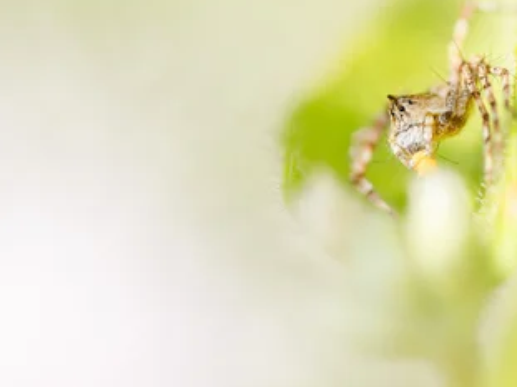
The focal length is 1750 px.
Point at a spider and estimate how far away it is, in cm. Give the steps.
Pixel: (438, 115)
Edges: (358, 190), (494, 9)
Span in pixels = √((494 − 358)² + (190 − 9)²) = 226 px
Actual span ≈ 1.2 cm
Distance from the camera = focal length × actual span / span in pixels = 1750 × 1.2 / 226 = 9.3 cm
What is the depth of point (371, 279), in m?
0.085
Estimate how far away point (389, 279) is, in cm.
8.5
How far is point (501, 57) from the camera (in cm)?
8.9
